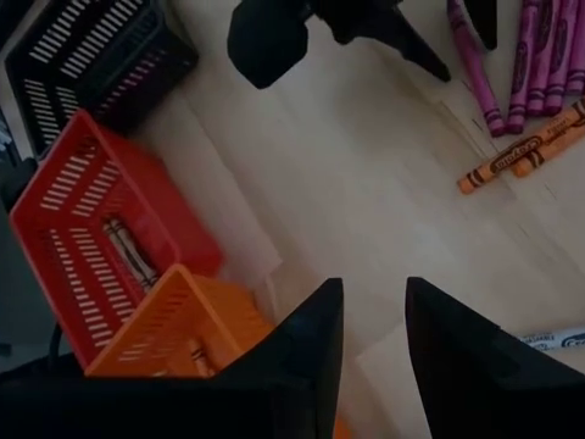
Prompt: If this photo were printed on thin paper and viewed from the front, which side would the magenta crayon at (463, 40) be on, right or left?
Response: right

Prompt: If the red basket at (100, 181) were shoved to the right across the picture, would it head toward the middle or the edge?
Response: the middle

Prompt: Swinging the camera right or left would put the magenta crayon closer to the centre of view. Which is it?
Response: right

